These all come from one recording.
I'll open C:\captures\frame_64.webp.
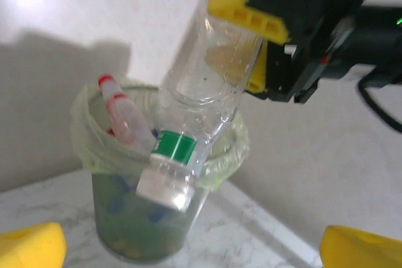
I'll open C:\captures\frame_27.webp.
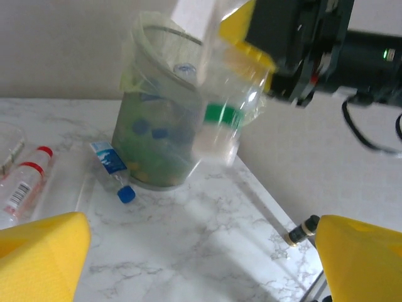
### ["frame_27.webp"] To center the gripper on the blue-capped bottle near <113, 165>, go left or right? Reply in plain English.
To reach the blue-capped bottle near <113, 165>, the hand has to go left.

